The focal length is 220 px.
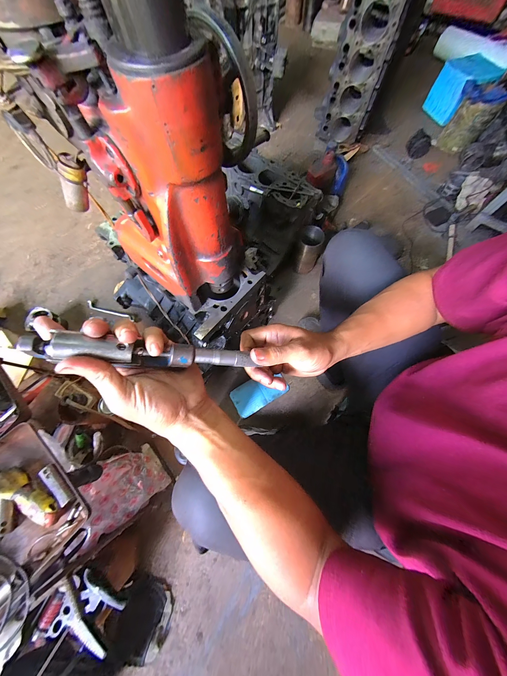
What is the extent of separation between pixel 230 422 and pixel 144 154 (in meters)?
0.318

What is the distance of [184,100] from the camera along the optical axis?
0.657 feet

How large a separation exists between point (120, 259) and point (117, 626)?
0.922 m

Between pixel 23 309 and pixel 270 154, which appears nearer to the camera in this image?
pixel 23 309

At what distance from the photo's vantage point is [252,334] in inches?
10.87

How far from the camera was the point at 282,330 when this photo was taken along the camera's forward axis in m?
0.278

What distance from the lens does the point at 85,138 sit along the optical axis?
244mm

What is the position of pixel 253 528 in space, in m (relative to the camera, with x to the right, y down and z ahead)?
(0.000, 0.198, 0.228)

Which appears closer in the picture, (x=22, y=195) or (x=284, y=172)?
(x=284, y=172)

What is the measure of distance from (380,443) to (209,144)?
45.3 cm

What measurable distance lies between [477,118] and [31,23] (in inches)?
63.33

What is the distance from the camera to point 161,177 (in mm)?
265

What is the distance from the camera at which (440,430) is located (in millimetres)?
220

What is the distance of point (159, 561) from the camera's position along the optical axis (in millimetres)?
598

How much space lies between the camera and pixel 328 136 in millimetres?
1129

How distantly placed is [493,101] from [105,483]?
2.003 meters

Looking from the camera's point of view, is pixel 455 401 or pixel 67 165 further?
pixel 67 165

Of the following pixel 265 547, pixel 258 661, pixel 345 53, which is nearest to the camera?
pixel 265 547

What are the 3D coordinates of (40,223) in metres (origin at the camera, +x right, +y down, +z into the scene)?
(-0.994, -0.535, 1.029)

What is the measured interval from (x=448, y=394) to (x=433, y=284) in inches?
6.56

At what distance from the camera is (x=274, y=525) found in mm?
225

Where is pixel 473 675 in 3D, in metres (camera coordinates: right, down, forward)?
(0.109, 0.167, 0.109)

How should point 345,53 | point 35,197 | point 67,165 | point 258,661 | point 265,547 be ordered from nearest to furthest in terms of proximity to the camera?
point 265,547, point 67,165, point 258,661, point 345,53, point 35,197
